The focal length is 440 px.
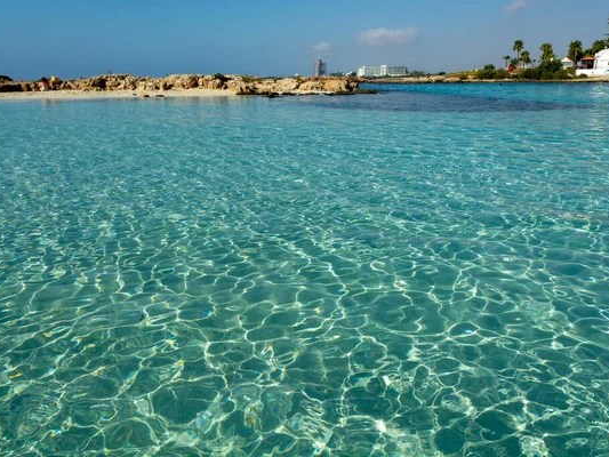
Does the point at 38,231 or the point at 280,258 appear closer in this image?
the point at 280,258

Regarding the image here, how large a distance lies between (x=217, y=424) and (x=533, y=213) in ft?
26.9

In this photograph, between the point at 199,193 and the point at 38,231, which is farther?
the point at 199,193

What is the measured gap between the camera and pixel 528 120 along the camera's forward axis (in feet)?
89.7

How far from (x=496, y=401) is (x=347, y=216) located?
5772 mm

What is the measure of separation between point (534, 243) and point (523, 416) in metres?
4.61

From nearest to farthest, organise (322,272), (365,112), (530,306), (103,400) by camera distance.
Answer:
(103,400), (530,306), (322,272), (365,112)

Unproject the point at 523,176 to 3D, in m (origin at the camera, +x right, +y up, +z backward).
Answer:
(6.38, 1.51, -12.71)

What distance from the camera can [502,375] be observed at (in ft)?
15.1

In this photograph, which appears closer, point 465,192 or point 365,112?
point 465,192

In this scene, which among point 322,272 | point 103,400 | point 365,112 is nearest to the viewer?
point 103,400

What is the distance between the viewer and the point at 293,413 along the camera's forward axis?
419cm

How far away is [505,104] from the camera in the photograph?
4225 cm

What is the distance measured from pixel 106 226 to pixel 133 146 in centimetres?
1139

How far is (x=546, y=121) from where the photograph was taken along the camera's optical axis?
2632 centimetres

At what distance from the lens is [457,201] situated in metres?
10.5

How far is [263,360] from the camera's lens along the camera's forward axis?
16.3ft

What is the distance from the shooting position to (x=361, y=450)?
374cm

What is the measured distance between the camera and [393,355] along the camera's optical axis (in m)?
4.97

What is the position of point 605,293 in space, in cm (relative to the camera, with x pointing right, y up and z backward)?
(426, -91, -618)

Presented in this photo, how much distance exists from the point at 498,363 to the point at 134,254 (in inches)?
239

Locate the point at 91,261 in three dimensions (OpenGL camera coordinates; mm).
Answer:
(-3617, -554, -7561)

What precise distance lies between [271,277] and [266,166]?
8.68 m
